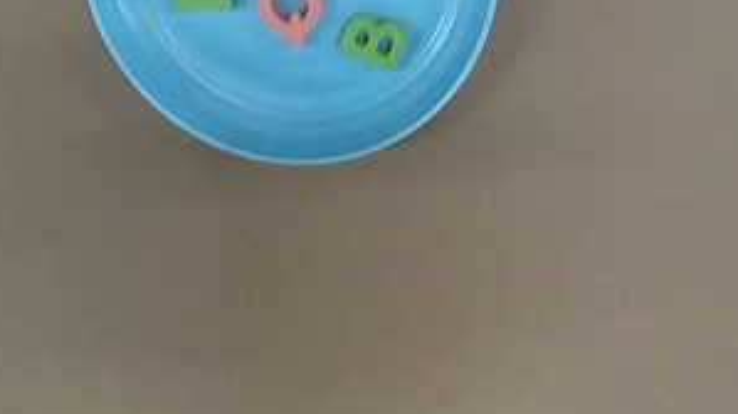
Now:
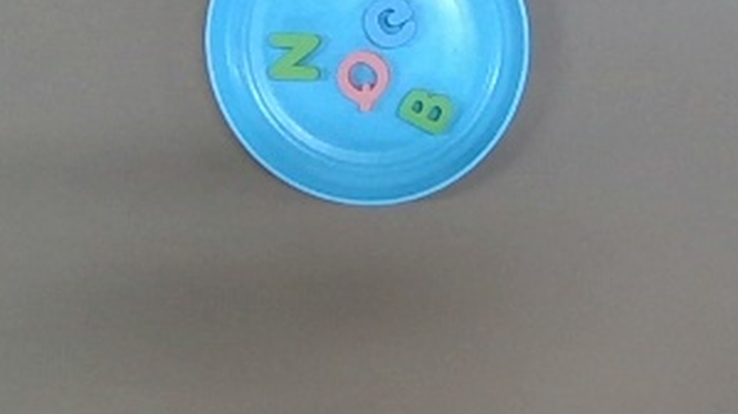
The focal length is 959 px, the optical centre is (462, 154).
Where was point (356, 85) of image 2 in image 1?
[283, 14]
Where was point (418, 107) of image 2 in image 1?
[363, 38]
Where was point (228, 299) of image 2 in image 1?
[156, 270]
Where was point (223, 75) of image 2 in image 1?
[111, 15]
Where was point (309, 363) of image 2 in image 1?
[259, 336]
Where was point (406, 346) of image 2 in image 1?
[370, 313]
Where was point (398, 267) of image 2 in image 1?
[355, 226]
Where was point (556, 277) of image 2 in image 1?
[545, 230]
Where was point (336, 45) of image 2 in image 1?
out of view
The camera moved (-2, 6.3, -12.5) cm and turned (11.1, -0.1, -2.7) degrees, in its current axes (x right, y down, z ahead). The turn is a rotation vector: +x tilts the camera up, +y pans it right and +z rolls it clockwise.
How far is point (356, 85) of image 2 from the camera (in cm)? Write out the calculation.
Match in image 1: (283, 14)
Lens distortion: small
Without the rotation = (283, 14) rotated by (-11.1, 0.1, 2.7) degrees = (289, 193)
Parallax in y = 193 - 85 = 108 px
Pixels from centre = 193 - 154 = 39 px
Depth = (focal length * move down - pixels from centre * move ahead) / parallax = (959 * 6.3 - 39 * (-12.5)) / 108 = (6041.7 - (-487.5)) / 108 = 6529.2 / 108 = 60.5 cm
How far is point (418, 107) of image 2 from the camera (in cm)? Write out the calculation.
Match in image 1: (363, 38)
Lens distortion: small
Without the rotation = (363, 38) rotated by (-11.1, 0.1, 2.7) degrees = (366, 220)
Parallax in y = 220 - 107 = 113 px
Pixels from centre = 220 - 154 = 66 px
Depth = (focal length * move down - pixels from centre * move ahead) / parallax = (959 * 6.3 - 66 * (-12.5)) / 113 = (6041.7 - (-825)) / 113 = 6866.7 / 113 = 60.8 cm
